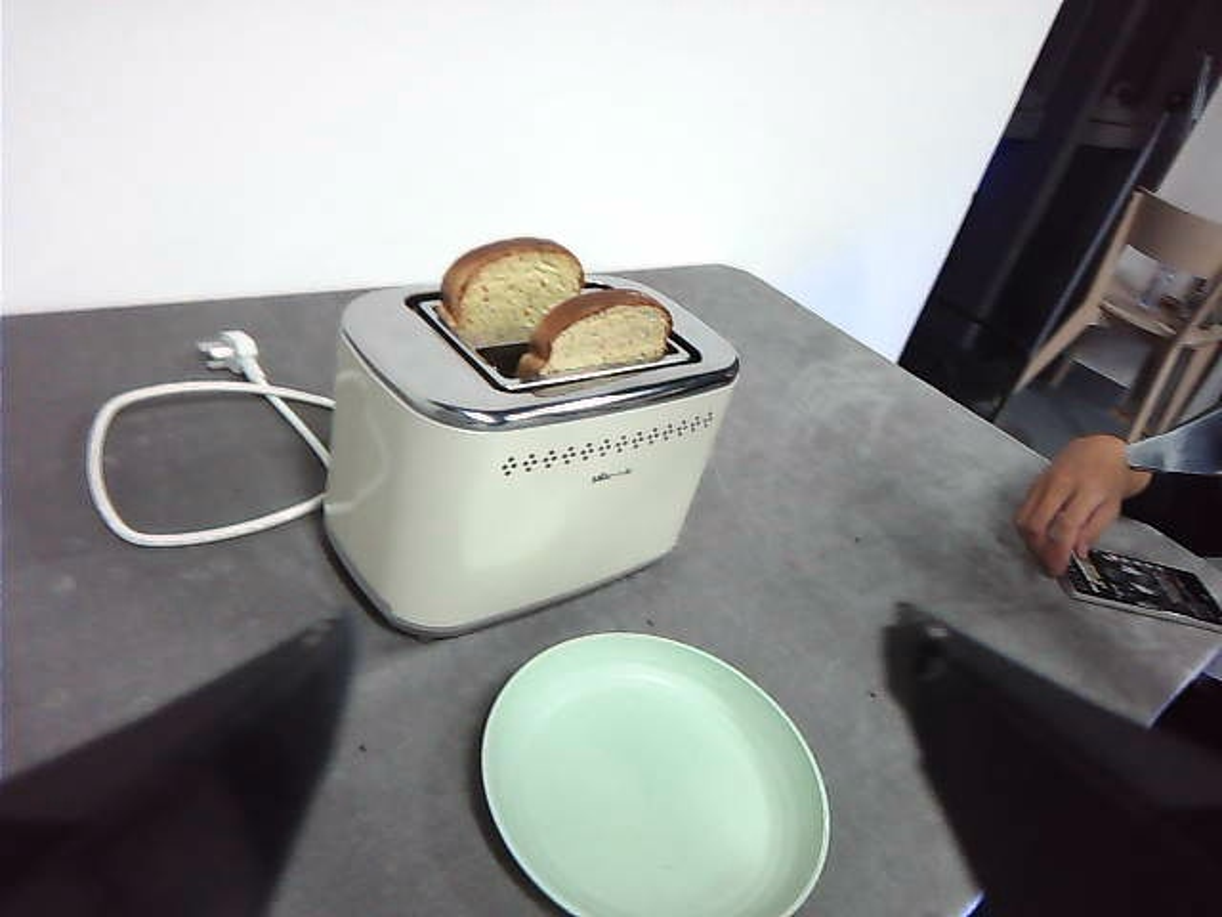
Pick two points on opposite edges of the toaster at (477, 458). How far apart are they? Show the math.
Physical size ≈ 25.3 cm
Opposite edges: (328, 465), (712, 448)
Apparent size = √((712 − 328)² + (465 − 448)²) = 384 px
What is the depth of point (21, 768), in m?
0.426
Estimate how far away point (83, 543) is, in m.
0.552
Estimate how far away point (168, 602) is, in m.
0.530
